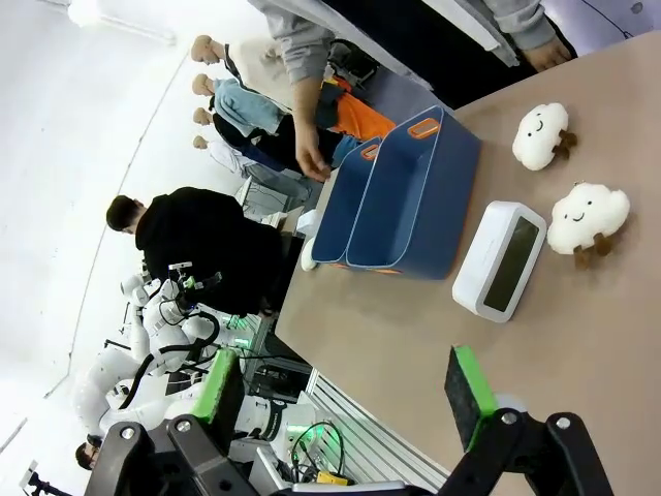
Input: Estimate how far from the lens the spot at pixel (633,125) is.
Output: 307 mm
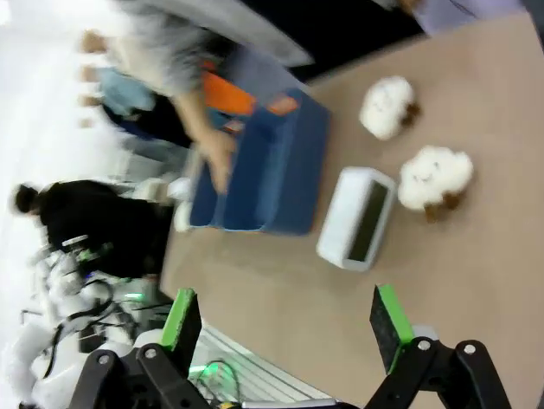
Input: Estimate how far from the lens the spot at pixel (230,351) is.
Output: 908 mm
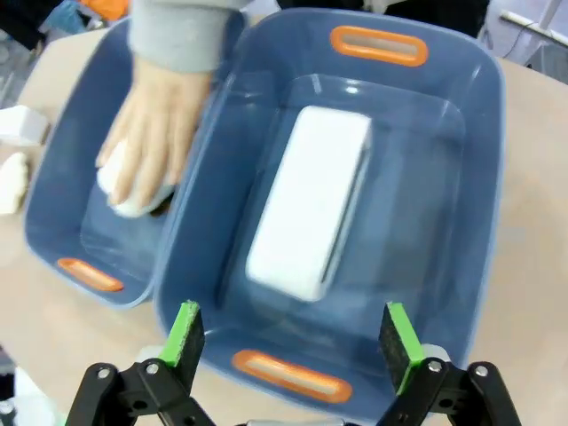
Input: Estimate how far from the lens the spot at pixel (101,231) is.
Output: 338 mm
